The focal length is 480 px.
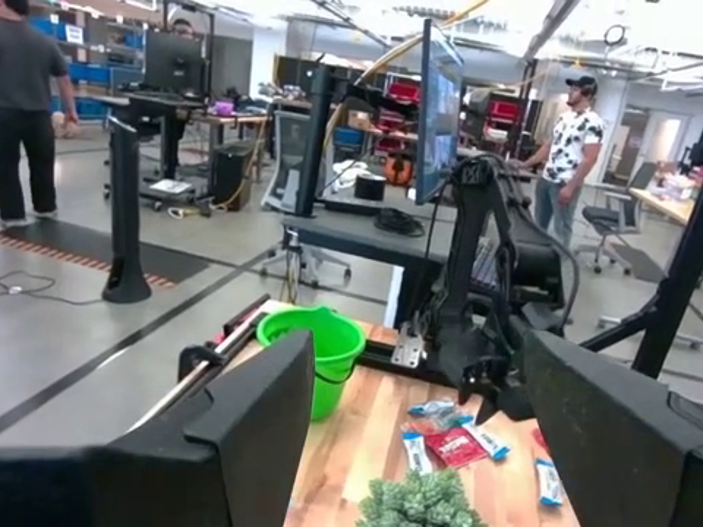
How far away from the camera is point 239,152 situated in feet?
15.744

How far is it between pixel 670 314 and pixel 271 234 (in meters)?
3.819

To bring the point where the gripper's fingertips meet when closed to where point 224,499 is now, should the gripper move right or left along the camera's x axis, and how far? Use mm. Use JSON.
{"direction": "left", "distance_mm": 32}

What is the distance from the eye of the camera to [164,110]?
14.430 ft

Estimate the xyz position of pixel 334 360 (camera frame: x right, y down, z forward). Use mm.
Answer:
(-23, 140, 682)

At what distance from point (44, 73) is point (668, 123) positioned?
5.173m

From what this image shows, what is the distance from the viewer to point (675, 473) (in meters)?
0.058

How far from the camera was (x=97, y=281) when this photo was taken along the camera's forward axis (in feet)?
9.775

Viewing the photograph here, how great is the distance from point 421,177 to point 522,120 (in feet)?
12.795

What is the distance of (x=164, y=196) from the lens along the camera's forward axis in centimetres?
455.7

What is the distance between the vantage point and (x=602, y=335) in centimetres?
80.0

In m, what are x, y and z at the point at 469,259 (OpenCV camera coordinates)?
(0.207, -0.006, 0.821)

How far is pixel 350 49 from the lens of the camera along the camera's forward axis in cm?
506.1

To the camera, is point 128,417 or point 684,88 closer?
point 128,417

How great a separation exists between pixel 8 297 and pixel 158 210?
6.519ft

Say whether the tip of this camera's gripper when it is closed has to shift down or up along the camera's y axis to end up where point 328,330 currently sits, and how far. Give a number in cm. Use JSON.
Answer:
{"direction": "down", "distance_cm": 9.4}

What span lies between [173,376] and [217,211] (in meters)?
2.794

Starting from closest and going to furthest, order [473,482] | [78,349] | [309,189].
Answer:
[473,482] < [309,189] < [78,349]

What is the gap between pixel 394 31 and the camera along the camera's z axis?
15.804 feet

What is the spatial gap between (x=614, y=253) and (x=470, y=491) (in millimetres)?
4694

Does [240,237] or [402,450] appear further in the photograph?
[240,237]

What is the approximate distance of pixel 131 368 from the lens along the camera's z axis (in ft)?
7.335

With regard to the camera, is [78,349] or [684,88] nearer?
[78,349]

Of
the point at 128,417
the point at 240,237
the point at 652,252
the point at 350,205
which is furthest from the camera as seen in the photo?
the point at 652,252

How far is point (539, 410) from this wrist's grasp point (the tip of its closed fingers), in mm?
28

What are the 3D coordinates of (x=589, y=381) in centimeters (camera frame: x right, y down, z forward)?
(4.0, 2.0, 7.7)

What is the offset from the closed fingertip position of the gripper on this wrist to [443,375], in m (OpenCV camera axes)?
(0.158, 0.193, 0.782)
